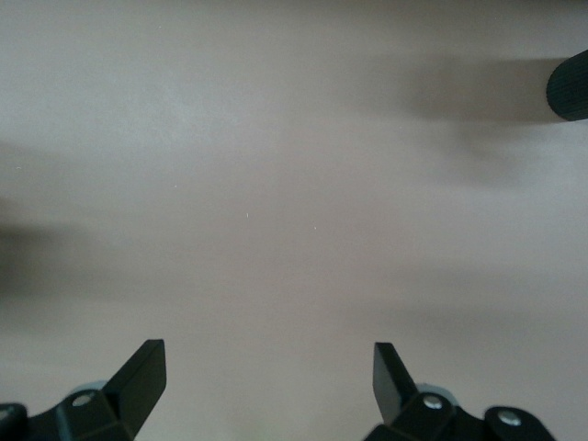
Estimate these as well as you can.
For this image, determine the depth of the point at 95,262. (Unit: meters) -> 0.63 meters
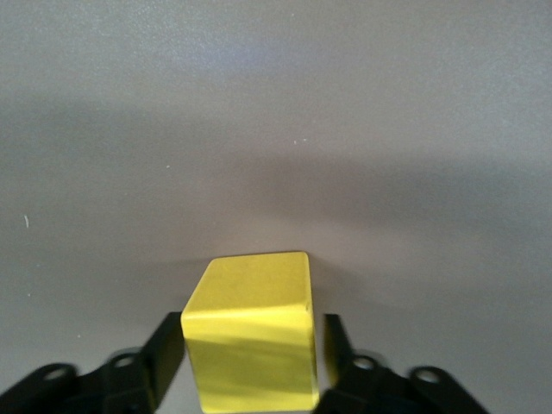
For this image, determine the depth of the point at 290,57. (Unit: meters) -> 0.14 meters
